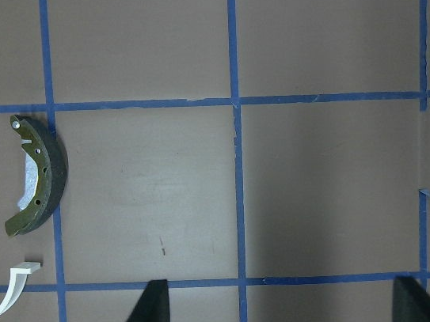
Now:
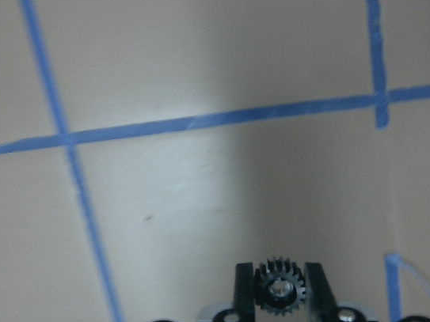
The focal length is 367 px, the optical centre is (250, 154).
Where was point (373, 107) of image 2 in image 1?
[419, 98]
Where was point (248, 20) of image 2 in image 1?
[356, 44]
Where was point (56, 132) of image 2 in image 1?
[229, 96]
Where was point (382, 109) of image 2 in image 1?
[423, 100]
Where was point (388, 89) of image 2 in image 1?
[428, 89]
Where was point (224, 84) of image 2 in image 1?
[338, 77]
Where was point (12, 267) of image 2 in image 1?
[175, 185]
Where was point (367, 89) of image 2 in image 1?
[416, 88]
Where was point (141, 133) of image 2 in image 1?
[283, 101]
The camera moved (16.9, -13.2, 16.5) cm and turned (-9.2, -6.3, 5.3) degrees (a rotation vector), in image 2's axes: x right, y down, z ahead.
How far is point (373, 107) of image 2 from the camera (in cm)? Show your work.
Match in image 1: (419, 98)
Lens distortion: small
Without the rotation = (419, 98) rotated by (9.2, 6.3, -5.3) degrees = (470, 11)
Shift in x = 470 − 373 = 97 px
Pixels from centre = 470 − 250 = 220 px
Depth = (focal length × move right − pixels from centre × move ahead) ÷ shift = (367 × 16.9 − 220 × 16.5) ÷ 97 = (6202.3 − 3630) ÷ 97 = 2572.3 ÷ 97 = 26.5 cm
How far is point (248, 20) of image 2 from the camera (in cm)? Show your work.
Match in image 1: (356, 44)
Lens distortion: small
Without the rotation = (356, 44) rotated by (9.2, 6.3, -5.3) degrees = (396, -43)
Shift in x = 396 − 248 = 148 px
Pixels from centre = 396 − 250 = 146 px
Depth = (focal length × move right − pixels from centre × move ahead) ÷ shift = (367 × 16.9 − 146 × 16.5) ÷ 148 = (6202.3 − 2409) ÷ 148 = 3793.3 ÷ 148 = 25.6 cm
